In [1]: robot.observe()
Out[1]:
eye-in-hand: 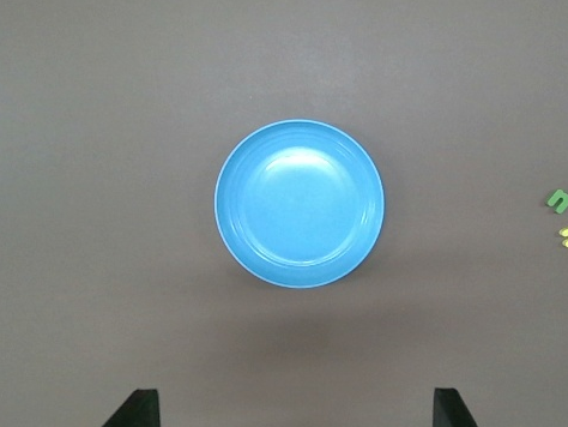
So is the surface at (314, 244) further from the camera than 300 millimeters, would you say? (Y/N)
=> Y
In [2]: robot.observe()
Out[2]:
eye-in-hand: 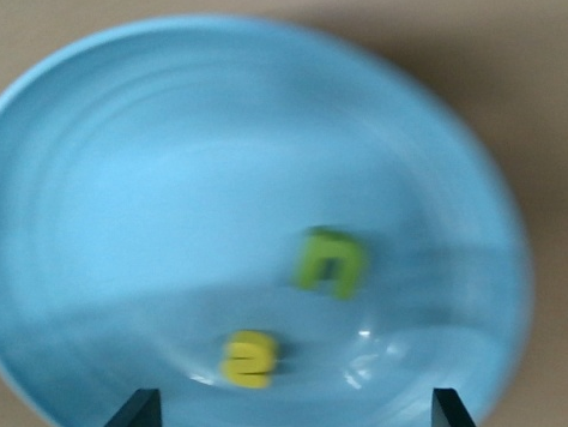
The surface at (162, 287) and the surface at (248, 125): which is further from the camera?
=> surface at (162, 287)
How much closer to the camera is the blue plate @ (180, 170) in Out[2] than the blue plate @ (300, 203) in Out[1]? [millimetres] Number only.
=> 393
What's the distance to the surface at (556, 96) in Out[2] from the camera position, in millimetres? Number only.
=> 141
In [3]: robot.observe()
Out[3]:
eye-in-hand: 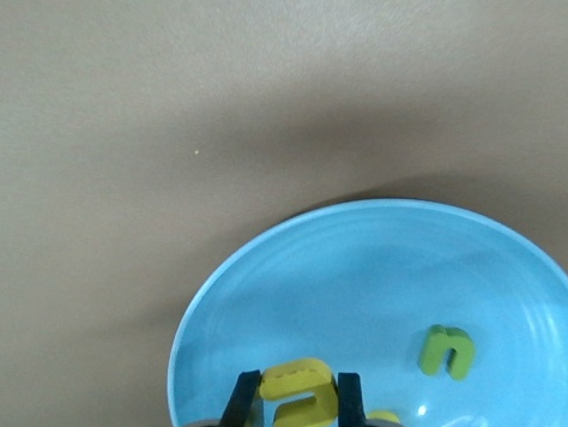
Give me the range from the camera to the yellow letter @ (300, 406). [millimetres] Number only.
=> 151
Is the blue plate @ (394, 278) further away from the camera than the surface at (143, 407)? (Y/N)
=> N
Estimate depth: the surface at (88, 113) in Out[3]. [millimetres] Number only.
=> 201
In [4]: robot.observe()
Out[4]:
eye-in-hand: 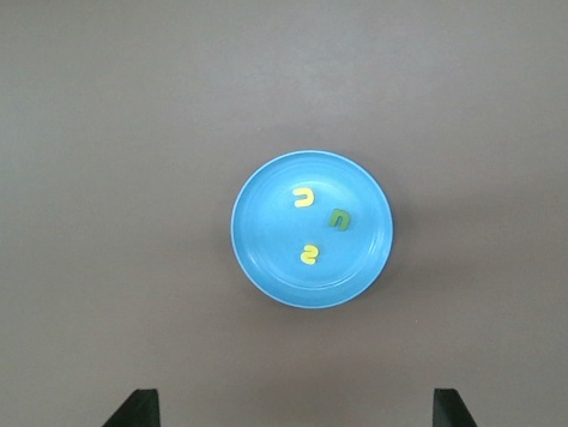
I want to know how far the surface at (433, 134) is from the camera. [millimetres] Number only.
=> 552
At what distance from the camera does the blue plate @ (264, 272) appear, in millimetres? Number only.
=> 590
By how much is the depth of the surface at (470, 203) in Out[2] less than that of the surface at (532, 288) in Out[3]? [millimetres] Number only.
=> 51
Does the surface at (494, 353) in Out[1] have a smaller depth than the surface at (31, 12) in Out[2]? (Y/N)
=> N
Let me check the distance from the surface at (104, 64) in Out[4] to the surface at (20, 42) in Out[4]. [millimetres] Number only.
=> 103
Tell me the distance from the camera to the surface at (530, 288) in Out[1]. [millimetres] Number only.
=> 553
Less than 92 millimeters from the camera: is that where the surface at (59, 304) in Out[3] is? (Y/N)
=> N
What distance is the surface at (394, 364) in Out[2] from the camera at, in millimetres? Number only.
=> 181
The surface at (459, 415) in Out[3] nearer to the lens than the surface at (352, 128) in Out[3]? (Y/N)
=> N
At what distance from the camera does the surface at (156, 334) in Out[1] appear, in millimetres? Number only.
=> 598
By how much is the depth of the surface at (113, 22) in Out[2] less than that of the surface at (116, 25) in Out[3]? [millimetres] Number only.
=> 36
